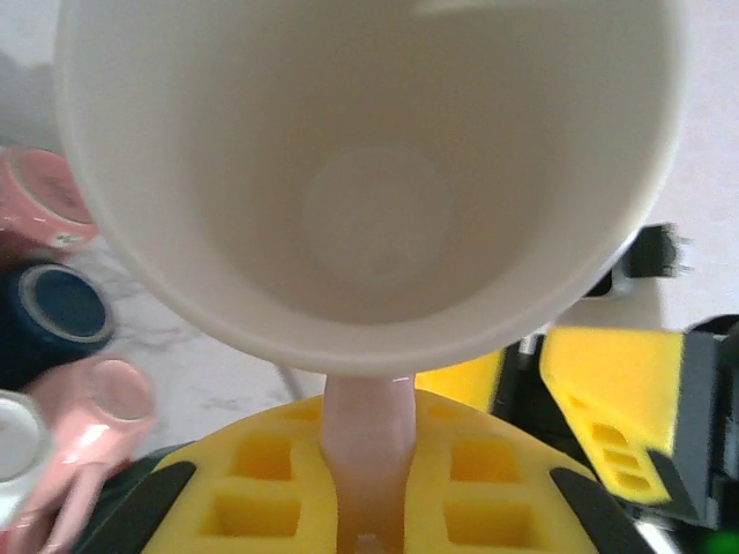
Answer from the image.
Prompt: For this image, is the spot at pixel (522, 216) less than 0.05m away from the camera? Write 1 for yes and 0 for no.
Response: 0

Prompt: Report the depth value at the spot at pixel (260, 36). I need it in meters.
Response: 0.092m

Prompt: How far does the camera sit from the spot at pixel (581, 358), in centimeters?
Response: 12.3cm

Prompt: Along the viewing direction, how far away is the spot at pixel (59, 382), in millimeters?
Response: 269mm

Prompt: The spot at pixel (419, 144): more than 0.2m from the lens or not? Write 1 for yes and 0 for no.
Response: 0

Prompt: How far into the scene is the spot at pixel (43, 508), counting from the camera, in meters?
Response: 0.276m

